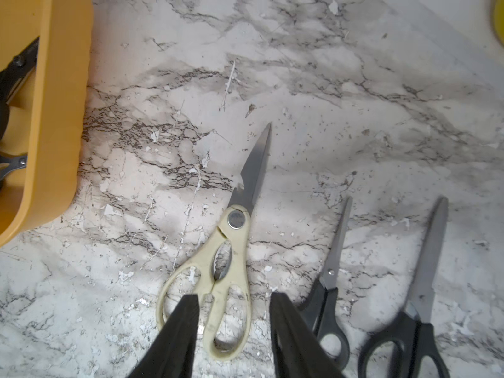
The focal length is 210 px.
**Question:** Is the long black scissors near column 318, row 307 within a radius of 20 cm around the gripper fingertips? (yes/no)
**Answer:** yes

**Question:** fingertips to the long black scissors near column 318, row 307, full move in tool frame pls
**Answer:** right 7.4 cm; down 7.5 cm; forward 5.4 cm

